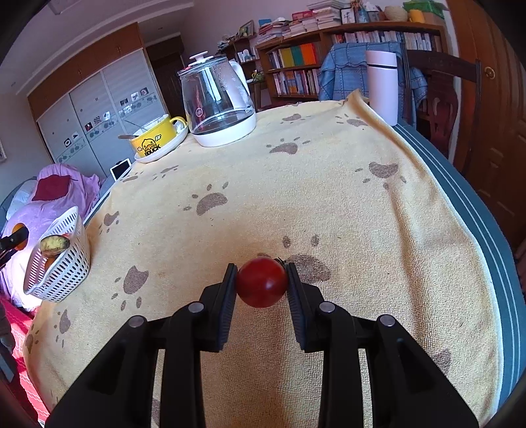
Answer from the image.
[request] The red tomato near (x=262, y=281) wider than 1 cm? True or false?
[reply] True.
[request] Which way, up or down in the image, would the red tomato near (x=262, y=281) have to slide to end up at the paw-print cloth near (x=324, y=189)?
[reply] Up.
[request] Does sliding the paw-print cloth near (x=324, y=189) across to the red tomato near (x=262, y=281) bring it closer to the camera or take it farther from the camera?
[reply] Closer.
